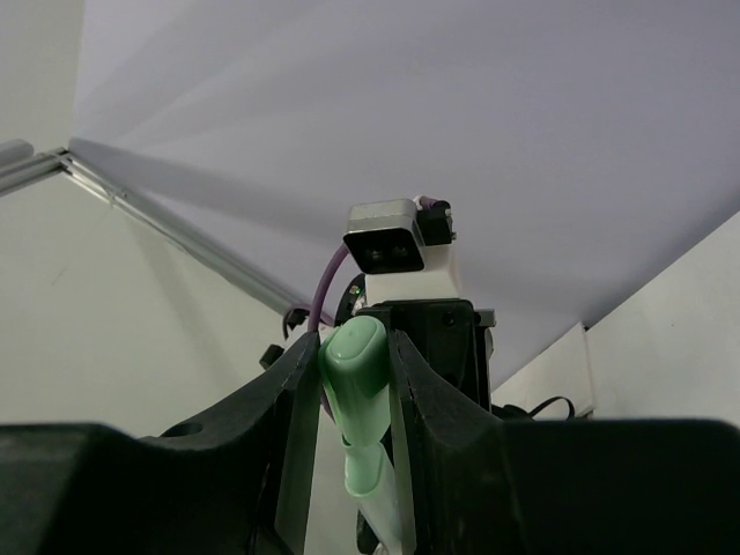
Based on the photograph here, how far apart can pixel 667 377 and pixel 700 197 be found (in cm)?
25.2

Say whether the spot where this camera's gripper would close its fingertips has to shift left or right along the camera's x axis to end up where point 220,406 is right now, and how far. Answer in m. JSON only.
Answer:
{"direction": "left", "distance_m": 0.024}

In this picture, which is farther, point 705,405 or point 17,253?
point 17,253

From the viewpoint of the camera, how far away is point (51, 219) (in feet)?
3.074

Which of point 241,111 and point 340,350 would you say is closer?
point 340,350

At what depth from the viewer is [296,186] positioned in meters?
0.750

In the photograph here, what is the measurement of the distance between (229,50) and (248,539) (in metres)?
0.720

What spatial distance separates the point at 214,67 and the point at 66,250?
1.878 ft

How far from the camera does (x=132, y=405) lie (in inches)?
47.41

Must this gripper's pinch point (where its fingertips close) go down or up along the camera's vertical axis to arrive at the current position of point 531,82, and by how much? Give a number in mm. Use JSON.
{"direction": "up", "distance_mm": 267}

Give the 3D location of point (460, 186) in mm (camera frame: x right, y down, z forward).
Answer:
(130, -138, 671)

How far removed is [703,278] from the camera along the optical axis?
20.73 inches

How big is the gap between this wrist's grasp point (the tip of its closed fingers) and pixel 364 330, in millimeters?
9

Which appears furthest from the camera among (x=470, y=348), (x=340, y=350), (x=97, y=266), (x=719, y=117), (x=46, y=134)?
(x=97, y=266)

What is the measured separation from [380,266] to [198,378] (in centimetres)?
94.4

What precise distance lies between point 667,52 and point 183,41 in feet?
2.101

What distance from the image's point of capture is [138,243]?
0.917m

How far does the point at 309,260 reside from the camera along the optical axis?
0.829 m

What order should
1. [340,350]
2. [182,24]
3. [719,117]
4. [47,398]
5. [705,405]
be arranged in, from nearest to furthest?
[340,350] < [705,405] < [719,117] < [182,24] < [47,398]

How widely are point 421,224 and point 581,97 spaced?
0.425 m

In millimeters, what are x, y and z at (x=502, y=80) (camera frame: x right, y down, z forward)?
(165, -254, 575)

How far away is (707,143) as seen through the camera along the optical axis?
545 millimetres

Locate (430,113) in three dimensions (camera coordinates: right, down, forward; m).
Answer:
(0.080, -0.227, 0.622)

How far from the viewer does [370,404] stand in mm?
147

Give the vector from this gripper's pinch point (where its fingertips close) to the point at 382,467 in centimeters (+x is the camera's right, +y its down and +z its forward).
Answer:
(0.9, 5.8, 3.9)

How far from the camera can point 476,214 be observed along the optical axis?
0.687 meters

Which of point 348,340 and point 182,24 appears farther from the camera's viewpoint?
point 182,24
